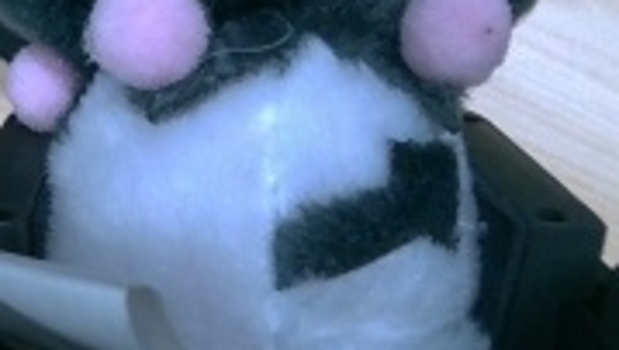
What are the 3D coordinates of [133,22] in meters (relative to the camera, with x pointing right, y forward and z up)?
(-0.015, 0.063, 0.013)

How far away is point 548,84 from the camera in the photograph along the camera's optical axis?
1.019ft

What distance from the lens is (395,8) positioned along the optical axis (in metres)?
0.072

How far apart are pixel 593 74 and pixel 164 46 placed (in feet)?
0.911

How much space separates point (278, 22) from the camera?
0.225 feet

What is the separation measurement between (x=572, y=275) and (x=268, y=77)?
3.7 centimetres

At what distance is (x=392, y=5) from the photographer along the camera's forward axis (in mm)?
72

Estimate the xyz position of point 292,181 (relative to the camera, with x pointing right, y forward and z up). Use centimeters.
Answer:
(-0.2, 6.5, -0.1)

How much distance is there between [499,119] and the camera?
30.9 centimetres

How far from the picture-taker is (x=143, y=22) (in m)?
0.063

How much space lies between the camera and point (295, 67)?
6.7cm

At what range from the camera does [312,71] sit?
0.223 feet

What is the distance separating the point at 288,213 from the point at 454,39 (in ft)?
0.072

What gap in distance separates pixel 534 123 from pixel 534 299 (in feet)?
0.790
